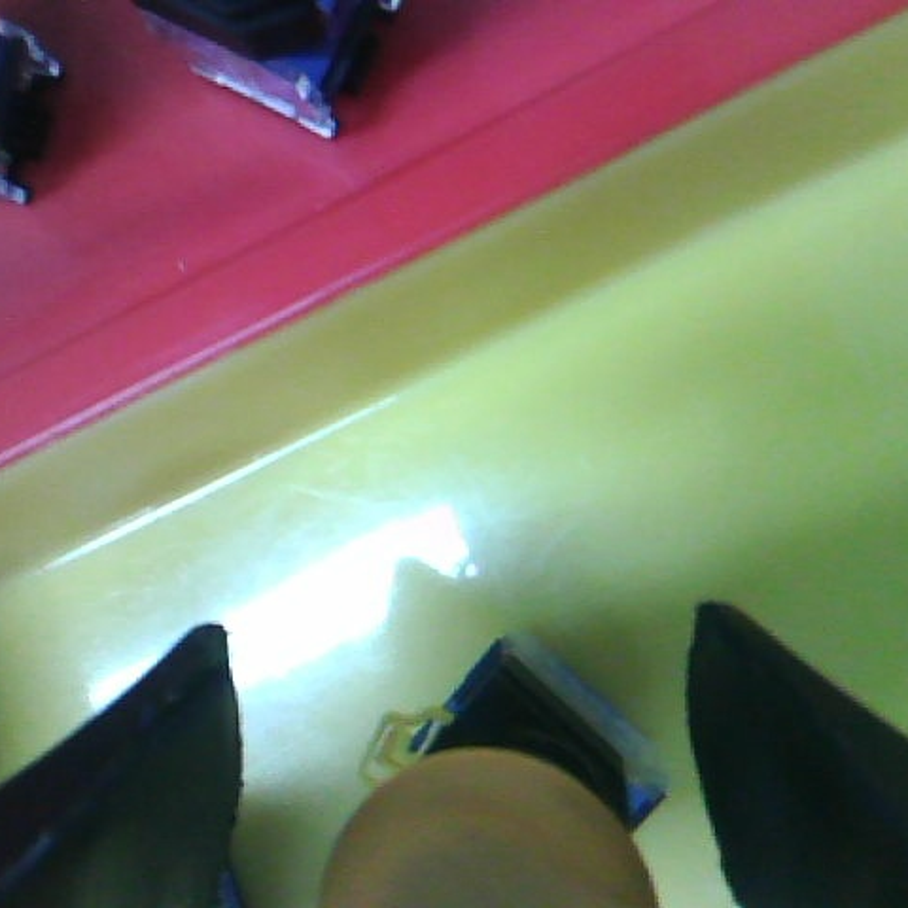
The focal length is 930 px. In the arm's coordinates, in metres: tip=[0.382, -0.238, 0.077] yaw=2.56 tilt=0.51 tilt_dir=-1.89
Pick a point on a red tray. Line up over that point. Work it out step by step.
Red tray: at (192, 222)
Spot straight below the gripper: (521, 641)
Offset right in the picture ≈ -0.064 m
Offset up in the picture ≈ 0.083 m
Picture right, in the arm's axes = (cos(yaw), sin(yaw)) = (cos(2.56), sin(2.56)) = (-0.836, 0.549)
Picture up, in the arm's axes = (-sin(yaw), cos(yaw)) = (-0.549, -0.836)
Move = offset right × picture right + offset up × picture up = -0.064 × (-0.836, 0.549) + 0.083 × (-0.549, -0.836) = (0.008, -0.105) m
New position = tip + move = (0.382, -0.238) + (0.008, -0.105) = (0.390, -0.343) m
Distance to move = √(0.008² + (-0.105)²) = 0.105 m
Lined up before moving (within 0.02 m)? 0.105 ≥ 0.02, so no
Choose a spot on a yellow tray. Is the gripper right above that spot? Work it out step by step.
Yellow tray: at (751, 369)
Spot straight below the gripper: (521, 641)
Offset right in the picture ≈ 0.044 m
Offset up in the picture ≈ 0.049 m
Picture right, in the arm's axes = (cos(yaw), sin(yaw)) = (cos(2.56), sin(2.56)) = (-0.836, 0.549)
Picture up, in the arm's axes = (-sin(yaw), cos(yaw)) = (-0.549, -0.836)
Move = offset right × picture right + offset up × picture up = 0.044 × (-0.836, 0.549) + 0.049 × (-0.549, -0.836) = (-0.064, -0.017) m
New position = tip + move = (0.382, -0.238) + (-0.064, -0.017) = (0.318, -0.255) m
Distance to move = √((-0.064)² + (-0.017)²) = 0.066 m
Lined up (within 0.02 m)? 0.066 ≥ 0.02, so no
